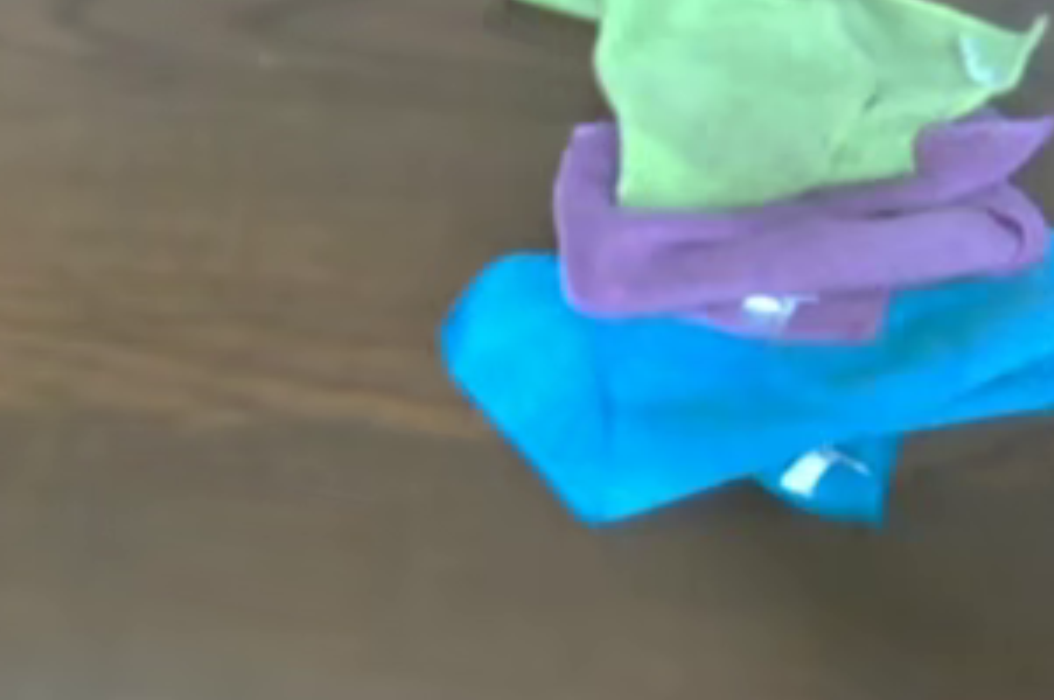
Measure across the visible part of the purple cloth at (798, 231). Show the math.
Real size ~ 22.5 cm
Endpoints: (558, 235), (1045, 227)
Apparent size = sqrt((1045 - 558)**2 + (235 - 227)**2) = 487 px
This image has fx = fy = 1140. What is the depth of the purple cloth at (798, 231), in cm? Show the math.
Distance from the camera = focal length * real size / apparent size = 1140 * 22.5 / 487 = 52.7 cm
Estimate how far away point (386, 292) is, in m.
0.548
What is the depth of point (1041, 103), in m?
0.590
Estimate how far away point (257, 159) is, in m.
0.582
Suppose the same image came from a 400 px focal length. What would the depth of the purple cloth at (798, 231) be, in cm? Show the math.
Distance from the camera = focal length * real size / apparent size = 400 * 22.5 / 487 = 18.5 cm
